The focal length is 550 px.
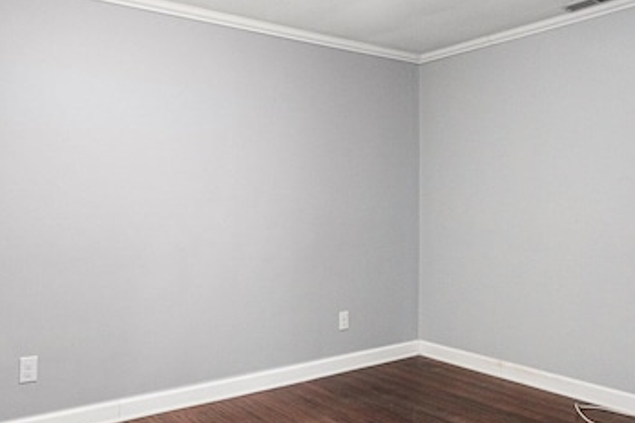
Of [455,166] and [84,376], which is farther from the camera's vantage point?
[455,166]

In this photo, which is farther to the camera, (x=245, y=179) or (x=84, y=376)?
(x=245, y=179)

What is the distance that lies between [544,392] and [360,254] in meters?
1.52

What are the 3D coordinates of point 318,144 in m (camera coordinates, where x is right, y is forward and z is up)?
(-0.01, 4.02, 0.49)

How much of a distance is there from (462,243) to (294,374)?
164 cm

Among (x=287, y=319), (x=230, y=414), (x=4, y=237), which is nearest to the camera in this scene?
(x=4, y=237)

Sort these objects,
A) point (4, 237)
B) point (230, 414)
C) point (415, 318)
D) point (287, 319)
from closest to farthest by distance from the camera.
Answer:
1. point (4, 237)
2. point (230, 414)
3. point (287, 319)
4. point (415, 318)

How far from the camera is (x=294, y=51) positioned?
12.7 feet

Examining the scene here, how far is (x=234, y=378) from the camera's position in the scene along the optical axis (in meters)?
3.56

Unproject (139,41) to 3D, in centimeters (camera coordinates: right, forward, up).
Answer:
(-106, 313, 101)

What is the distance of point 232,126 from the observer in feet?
11.7

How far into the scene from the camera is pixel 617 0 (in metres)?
3.42

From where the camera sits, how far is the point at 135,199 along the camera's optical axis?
3.14 meters

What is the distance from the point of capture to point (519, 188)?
403cm

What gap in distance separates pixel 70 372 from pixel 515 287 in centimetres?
299

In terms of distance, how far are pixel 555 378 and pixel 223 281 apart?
89.4 inches

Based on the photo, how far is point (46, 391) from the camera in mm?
2816

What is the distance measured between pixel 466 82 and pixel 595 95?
976 millimetres

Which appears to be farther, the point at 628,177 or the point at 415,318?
the point at 415,318

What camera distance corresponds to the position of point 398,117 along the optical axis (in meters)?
4.55

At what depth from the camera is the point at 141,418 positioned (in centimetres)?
311

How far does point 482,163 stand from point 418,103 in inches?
31.7

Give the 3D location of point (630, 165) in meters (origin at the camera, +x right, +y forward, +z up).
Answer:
(1.84, 3.48, 0.28)
